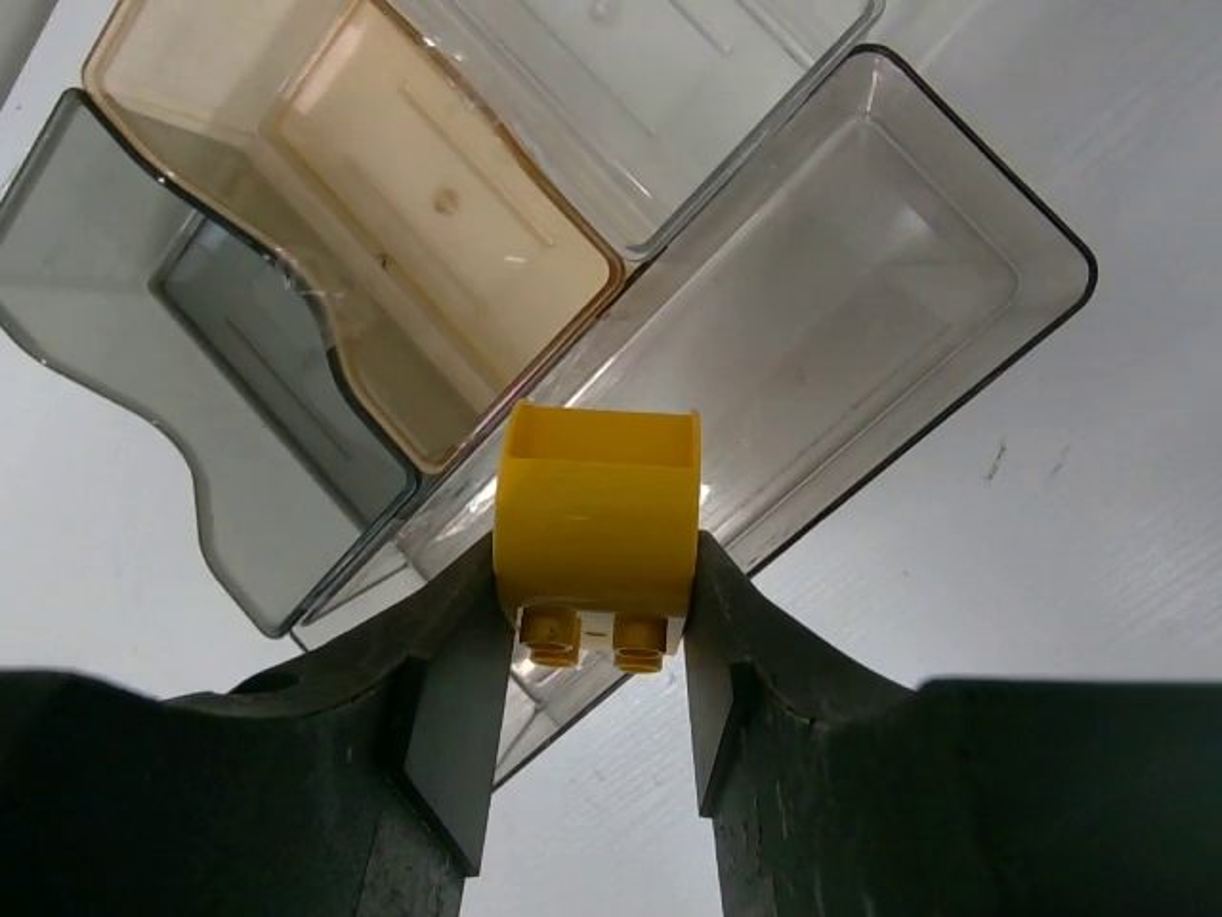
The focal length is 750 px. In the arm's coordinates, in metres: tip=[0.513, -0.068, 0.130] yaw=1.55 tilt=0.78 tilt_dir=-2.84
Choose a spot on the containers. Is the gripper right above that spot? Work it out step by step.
Containers: pixel (869, 287)
Where the gripper would land: (598, 549)
Offset right in the picture ≈ 0.049 m
Offset up in the picture ≈ 0.059 m
Picture right, in the arm's axes = (cos(yaw), sin(yaw)) = (cos(1.55), sin(1.55)) = (0.021, 1.000)
Picture up, in the arm's axes = (-sin(yaw), cos(yaw)) = (-1.000, 0.021)
Move = offset right × picture right + offset up × picture up = 0.049 × (0.021, 1.000) + 0.059 × (-1.000, 0.021) = (-0.058, 0.050) m
Goal = tip + move = (0.513, -0.068) + (-0.058, 0.050) = (0.455, -0.018) m
Distance to move = √((-0.058)² + 0.050²) = 0.077 m
Lined up (within 0.02 m)? 0.077 ≥ 0.02, so no
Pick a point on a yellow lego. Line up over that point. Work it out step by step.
Yellow lego: pixel (596, 501)
Where the gripper would land: (598, 549)
Offset right in the picture ≈ 0.008 m
Offset up in the picture ≈ 0.015 m
Picture right, in the arm's axes = (cos(yaw), sin(yaw)) = (cos(1.55), sin(1.55)) = (0.021, 1.000)
Picture up, in the arm's axes = (-sin(yaw), cos(yaw)) = (-1.000, 0.021)
Move = offset right × picture right + offset up × picture up = 0.008 × (0.021, 1.000) + 0.015 × (-1.000, 0.021) = (-0.015, 0.008) m
Goal = tip + move = (0.513, -0.068) + (-0.015, 0.008) = (0.498, -0.060) m
Distance to move = √((-0.015)² + 0.008²) = 0.017 m
Lined up already (within 0.02 m)? 0.017 < 0.02, so yes
